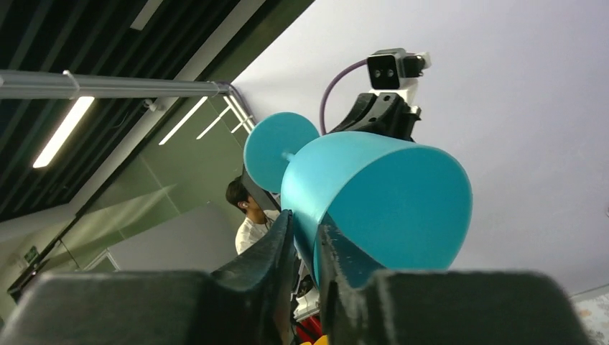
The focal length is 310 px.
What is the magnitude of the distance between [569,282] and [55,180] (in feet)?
12.958

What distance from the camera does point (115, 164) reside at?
10.728 feet

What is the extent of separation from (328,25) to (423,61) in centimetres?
53.8

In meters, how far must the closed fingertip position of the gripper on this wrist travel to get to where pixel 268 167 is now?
0.123

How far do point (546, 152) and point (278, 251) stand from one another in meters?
0.819

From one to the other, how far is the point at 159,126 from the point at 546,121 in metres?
3.125

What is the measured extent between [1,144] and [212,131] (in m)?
1.529

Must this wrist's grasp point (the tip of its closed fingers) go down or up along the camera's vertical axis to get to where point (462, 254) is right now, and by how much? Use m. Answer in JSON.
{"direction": "down", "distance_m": 0.188}

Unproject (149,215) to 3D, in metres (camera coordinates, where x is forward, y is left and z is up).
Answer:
(3.337, 1.702, -0.430)

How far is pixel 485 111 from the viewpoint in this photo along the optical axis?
72.2cm

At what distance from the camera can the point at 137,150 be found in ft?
10.506

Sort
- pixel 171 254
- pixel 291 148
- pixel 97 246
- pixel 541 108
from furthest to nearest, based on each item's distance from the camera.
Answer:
pixel 97 246 > pixel 171 254 > pixel 541 108 > pixel 291 148

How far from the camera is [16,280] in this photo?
3.748 metres

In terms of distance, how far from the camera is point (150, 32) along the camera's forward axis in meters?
2.172

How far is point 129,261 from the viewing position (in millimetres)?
2054

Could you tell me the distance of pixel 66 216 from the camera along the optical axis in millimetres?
3533

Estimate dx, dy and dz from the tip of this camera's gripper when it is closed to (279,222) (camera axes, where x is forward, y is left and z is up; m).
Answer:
(-0.028, 0.010, 0.000)

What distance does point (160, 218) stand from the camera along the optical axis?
3.287 m

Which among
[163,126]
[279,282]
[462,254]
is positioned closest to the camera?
[279,282]

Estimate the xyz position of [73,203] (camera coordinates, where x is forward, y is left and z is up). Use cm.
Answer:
(360.0, 273.9, -31.5)

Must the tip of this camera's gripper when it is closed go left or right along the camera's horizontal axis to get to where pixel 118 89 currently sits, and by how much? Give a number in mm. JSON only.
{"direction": "left", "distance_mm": 365}

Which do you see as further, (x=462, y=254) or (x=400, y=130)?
(x=462, y=254)

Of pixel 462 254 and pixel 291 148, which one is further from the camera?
pixel 462 254

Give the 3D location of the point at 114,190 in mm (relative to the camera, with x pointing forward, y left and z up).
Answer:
(3445, 2156, -164)

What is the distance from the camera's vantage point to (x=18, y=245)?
3663 millimetres

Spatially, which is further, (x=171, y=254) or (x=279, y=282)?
(x=171, y=254)

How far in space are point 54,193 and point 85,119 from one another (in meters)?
1.238
